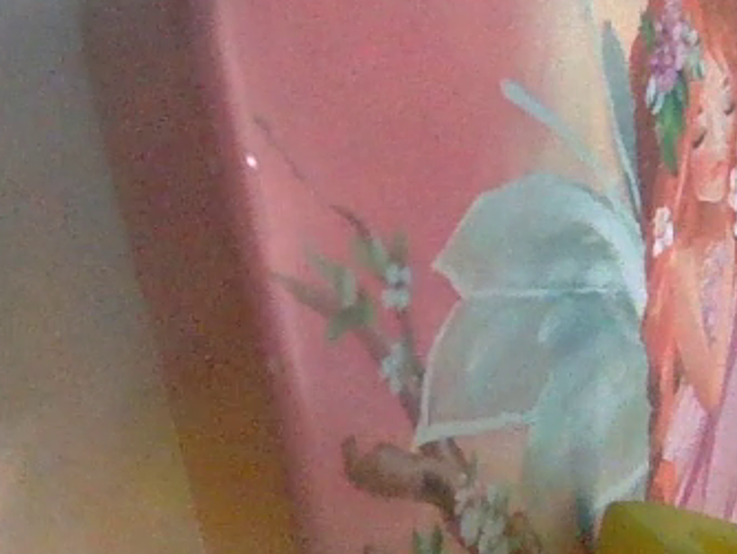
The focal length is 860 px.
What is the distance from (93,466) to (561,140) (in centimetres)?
5.6

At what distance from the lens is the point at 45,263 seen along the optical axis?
7.8 cm

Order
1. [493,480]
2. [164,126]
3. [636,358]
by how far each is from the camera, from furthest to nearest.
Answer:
[636,358] > [493,480] > [164,126]

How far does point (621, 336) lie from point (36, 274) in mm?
61

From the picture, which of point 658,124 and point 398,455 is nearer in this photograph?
point 398,455

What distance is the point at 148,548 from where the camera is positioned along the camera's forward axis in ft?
0.269

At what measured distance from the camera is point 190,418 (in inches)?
2.71

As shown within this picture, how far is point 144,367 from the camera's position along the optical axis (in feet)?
0.234

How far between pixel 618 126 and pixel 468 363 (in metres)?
0.033

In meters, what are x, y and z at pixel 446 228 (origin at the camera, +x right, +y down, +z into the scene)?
(0.006, -0.004, 0.071)

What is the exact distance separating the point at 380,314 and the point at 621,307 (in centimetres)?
3.9

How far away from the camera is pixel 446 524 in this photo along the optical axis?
0.245 feet

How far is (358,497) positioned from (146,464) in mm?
22

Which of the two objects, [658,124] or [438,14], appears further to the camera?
[658,124]

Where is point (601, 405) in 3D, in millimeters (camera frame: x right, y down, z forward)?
(24, 13, 93)

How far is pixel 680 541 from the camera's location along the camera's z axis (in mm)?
83

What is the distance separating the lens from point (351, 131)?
0.204 feet

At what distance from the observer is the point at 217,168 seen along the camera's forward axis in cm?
5.6

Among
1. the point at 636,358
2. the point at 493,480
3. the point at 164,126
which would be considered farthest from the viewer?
the point at 636,358

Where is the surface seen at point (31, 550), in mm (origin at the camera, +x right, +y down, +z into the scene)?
(-42, 35, 106)

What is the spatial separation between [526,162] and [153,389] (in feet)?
0.126

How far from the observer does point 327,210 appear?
61 mm

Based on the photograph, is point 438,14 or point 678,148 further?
point 678,148
